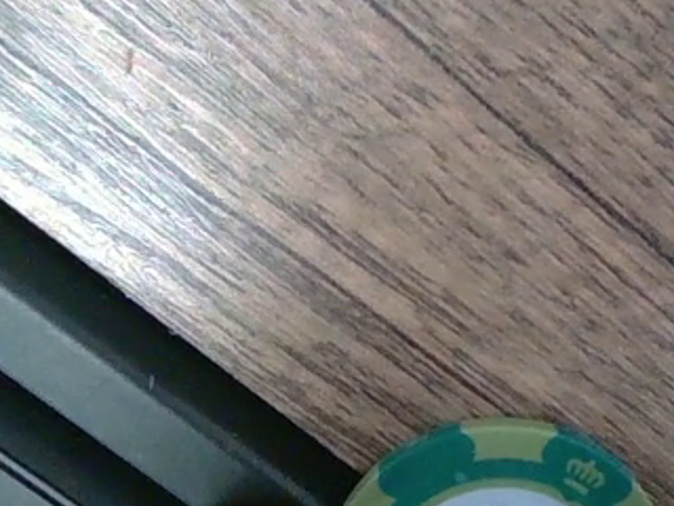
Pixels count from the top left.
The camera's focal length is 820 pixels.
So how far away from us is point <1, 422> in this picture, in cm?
9.7 centimetres
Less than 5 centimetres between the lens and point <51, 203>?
No
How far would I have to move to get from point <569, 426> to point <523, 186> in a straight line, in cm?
2.8 centimetres
